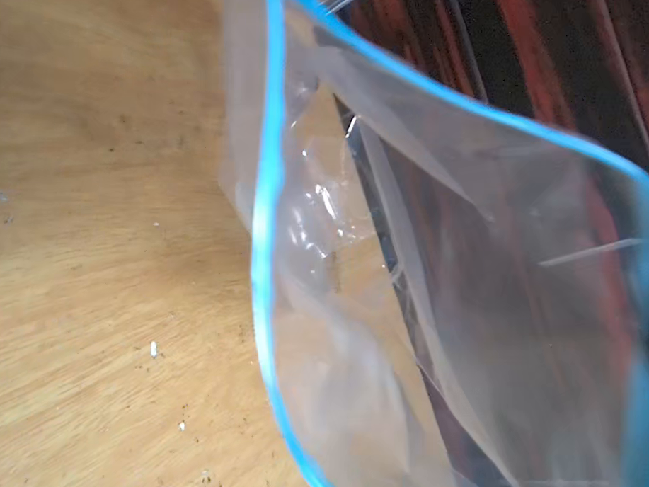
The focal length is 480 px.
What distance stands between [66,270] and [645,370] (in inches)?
9.10

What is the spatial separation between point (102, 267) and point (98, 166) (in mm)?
56

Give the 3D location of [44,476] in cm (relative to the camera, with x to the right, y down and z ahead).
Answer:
(-12.4, 9.7, 18.9)

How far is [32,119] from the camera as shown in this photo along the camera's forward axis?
0.755ft

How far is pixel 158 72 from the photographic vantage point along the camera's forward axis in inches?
12.73

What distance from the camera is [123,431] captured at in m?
0.228

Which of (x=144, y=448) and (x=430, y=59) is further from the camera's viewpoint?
(x=430, y=59)

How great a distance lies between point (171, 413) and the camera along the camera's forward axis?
0.258 m

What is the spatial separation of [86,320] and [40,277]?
31 mm

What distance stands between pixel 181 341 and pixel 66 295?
0.256 feet

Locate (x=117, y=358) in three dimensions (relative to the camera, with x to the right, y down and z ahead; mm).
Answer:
(-111, 58, 238)

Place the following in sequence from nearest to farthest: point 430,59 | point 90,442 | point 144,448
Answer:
point 90,442 → point 144,448 → point 430,59

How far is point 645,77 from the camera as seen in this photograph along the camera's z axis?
1.538 feet

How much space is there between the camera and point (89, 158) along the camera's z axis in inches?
10.02

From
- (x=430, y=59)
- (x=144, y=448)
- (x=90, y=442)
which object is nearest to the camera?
(x=90, y=442)

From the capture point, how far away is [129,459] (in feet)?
0.746

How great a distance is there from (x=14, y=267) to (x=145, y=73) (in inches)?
6.39

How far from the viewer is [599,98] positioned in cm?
48.4

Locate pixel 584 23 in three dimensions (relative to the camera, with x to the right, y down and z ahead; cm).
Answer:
(22.7, -18.4, 48.2)

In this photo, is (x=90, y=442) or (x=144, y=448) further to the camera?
(x=144, y=448)

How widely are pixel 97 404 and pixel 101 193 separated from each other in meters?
0.109

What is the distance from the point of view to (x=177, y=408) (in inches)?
10.35
